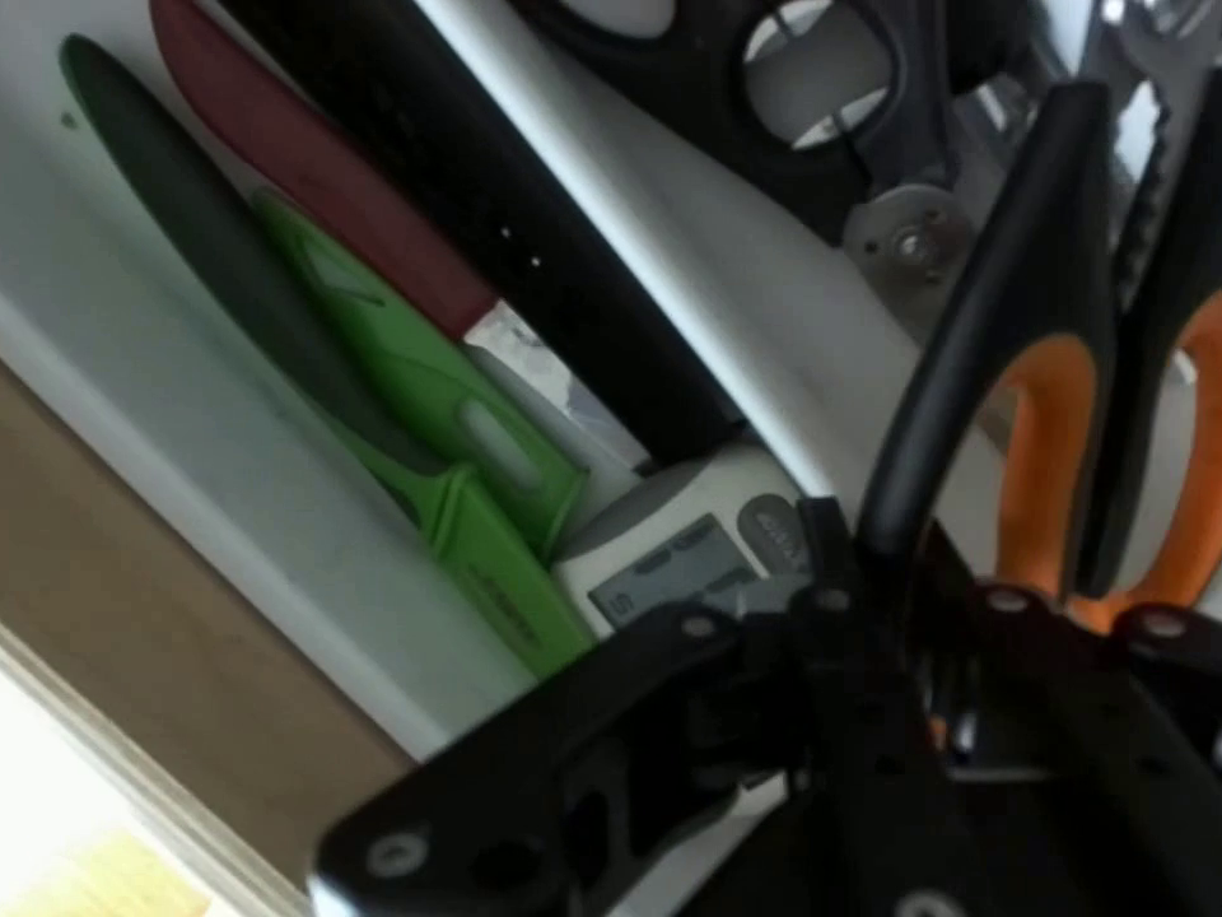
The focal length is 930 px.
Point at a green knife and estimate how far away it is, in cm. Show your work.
Location: (446, 403)
Endpoints: (262, 222), (567, 519)
Size in the image = sqrt((567 - 262)^2 + (519 - 222)^2) = 426 px
Physical size ≈ 8.8 cm
Distance from the camera = focal length * physical size / size in the image = 930 * 8.8 / 426 = 19.2 cm
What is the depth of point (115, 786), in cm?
14.0
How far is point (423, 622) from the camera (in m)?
0.200
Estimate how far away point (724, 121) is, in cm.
18.1
